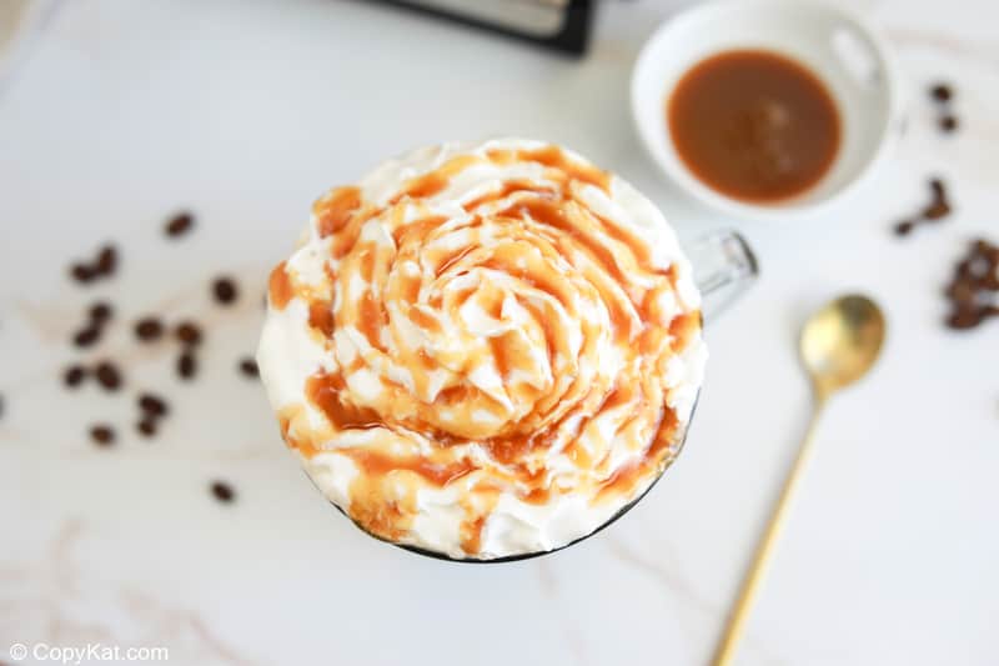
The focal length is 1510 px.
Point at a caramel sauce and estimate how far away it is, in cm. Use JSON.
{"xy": [754, 125], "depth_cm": 42.6}
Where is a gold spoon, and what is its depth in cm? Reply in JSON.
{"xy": [828, 372], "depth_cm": 41.7}
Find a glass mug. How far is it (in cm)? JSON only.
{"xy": [718, 290], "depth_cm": 39.5}
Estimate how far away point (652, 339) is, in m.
0.34
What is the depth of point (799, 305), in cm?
42.5
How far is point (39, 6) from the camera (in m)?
0.45
